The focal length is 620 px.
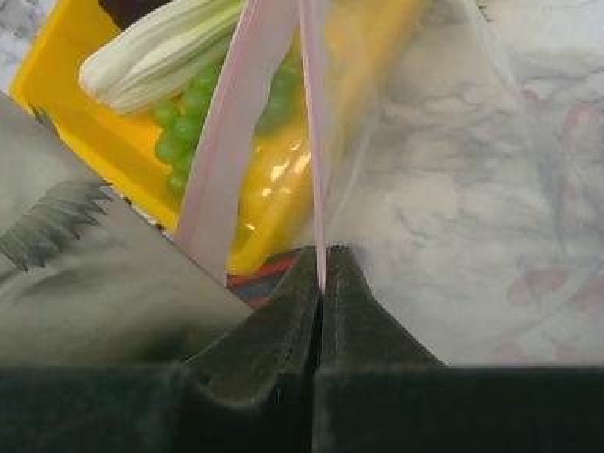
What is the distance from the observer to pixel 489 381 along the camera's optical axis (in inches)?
1.32

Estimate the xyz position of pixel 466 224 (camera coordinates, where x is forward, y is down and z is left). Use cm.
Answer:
(36.7, -0.1, -9.9)

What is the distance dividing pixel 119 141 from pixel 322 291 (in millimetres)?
392

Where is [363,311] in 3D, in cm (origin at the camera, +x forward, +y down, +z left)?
(10.3, 1.4, -1.0)

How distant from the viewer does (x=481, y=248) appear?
14.24 inches

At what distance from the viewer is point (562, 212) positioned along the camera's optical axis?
13.53 inches

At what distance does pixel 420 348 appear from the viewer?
3.45 inches

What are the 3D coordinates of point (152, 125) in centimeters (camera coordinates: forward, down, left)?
(47.0, -7.6, 11.1)

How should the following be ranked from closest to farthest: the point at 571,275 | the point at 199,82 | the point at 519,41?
the point at 571,275, the point at 519,41, the point at 199,82

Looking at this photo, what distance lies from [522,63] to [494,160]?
62mm

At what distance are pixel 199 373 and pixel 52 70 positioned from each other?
439 mm

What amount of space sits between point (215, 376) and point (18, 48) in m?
0.56

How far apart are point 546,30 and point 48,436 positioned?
15.11 inches

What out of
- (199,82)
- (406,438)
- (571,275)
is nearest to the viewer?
(406,438)

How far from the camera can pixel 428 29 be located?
0.38 metres

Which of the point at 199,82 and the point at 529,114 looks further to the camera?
the point at 199,82

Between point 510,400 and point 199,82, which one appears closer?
point 510,400

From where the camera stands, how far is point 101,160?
418 millimetres

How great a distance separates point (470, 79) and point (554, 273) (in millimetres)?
128

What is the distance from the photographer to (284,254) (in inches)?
15.33

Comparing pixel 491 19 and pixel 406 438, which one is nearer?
pixel 406 438

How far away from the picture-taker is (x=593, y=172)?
1.109 feet

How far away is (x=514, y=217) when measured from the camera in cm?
35.5
